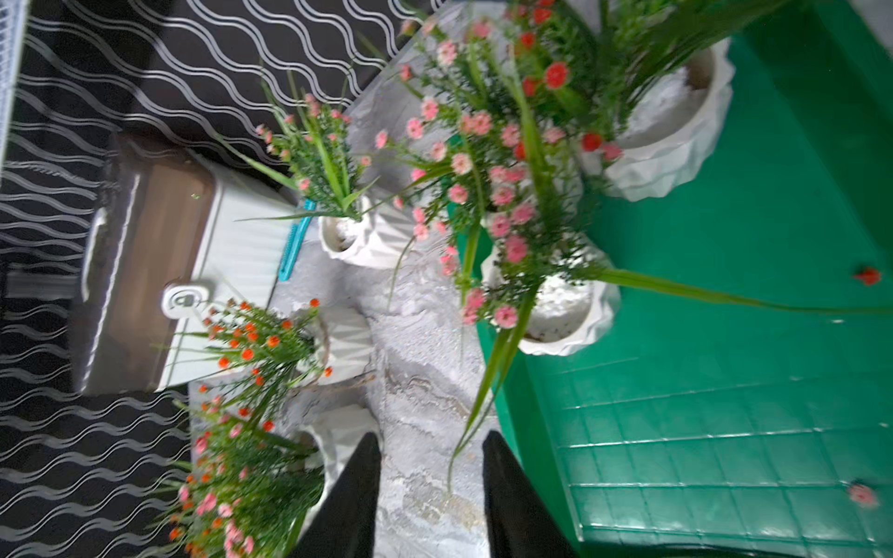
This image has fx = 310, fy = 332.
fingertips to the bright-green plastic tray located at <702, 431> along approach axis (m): 0.09
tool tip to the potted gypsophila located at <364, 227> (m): 0.26
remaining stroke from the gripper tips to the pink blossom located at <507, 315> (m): 0.07
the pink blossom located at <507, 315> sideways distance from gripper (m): 0.03 to the right
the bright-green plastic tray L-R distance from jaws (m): 0.19 to the right
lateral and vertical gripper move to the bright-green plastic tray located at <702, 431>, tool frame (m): 0.19 to the right, then 0.10 down
